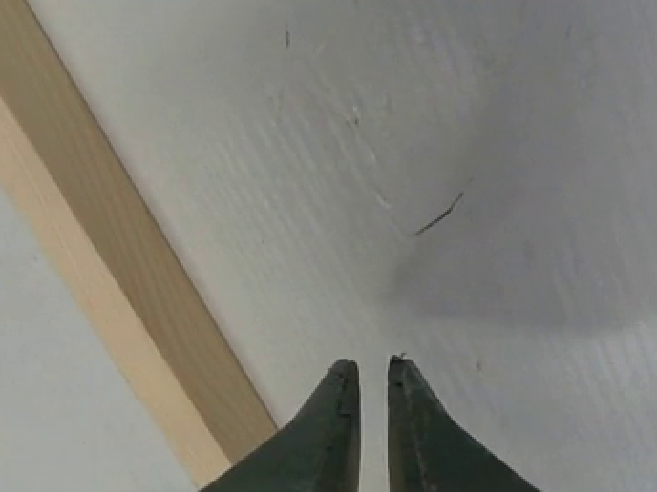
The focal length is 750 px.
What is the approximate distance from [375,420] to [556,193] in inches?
2.88

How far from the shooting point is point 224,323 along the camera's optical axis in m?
0.183

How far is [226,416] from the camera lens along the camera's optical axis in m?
0.179

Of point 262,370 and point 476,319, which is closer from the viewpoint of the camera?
point 476,319

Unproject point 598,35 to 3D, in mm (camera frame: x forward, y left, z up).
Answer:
(125, -46, 36)

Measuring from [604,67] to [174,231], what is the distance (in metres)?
0.102

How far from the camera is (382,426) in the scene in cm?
17.9

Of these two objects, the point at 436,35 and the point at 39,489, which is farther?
the point at 39,489

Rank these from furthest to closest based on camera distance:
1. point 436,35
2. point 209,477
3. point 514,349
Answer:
1. point 209,477
2. point 514,349
3. point 436,35

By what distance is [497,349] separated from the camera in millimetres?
157

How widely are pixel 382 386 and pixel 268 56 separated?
0.256 ft

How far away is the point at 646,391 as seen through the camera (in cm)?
14.7

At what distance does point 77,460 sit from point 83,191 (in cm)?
11.1

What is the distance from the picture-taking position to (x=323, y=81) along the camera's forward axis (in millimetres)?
147

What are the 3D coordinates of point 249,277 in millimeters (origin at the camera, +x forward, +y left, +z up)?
(175, 18, -8)

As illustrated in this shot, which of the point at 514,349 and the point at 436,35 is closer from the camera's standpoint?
the point at 436,35

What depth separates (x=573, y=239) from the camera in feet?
0.461

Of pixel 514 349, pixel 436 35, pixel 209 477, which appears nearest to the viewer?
pixel 436 35

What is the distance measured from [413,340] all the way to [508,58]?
0.065 metres

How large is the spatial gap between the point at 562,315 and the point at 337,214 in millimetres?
51

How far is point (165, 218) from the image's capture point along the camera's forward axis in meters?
0.177

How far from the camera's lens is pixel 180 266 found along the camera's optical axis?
0.593 feet

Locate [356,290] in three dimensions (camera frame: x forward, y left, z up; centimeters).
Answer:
(16.5, -0.6, -1.0)
